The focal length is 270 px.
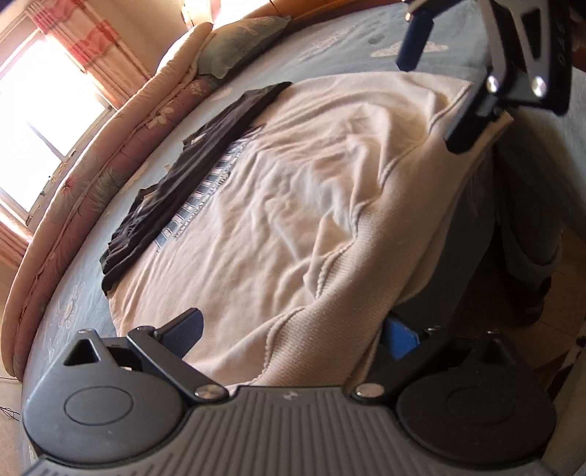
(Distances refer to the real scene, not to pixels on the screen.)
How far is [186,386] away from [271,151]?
0.256 meters

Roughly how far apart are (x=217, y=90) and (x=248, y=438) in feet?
3.450

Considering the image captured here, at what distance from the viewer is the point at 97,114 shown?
186.9cm

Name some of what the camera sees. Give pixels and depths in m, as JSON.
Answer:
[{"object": "green pillow", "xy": [238, 48], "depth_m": 0.828}, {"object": "rolled floral quilt", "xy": [110, 147], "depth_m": 0.814}, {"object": "cream sweatshirt", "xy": [293, 190], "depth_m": 0.232}]

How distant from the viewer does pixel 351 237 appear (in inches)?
6.34

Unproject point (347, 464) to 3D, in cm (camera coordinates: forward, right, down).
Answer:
(3.8, 1.1, 4.0)

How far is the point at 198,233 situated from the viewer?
28.8cm

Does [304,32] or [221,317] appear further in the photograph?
[304,32]

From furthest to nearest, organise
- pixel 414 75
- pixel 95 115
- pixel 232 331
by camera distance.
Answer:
pixel 95 115
pixel 414 75
pixel 232 331

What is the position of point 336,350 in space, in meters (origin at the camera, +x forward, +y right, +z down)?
(0.134, 0.024, 0.054)

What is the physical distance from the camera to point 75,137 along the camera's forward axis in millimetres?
1805

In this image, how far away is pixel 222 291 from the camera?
211mm

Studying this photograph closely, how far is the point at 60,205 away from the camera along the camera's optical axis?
751 millimetres

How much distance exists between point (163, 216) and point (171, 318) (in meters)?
0.193

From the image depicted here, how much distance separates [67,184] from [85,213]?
141mm

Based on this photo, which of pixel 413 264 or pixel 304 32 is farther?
pixel 304 32

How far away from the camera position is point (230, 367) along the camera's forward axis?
0.520 ft

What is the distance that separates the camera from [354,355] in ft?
0.438
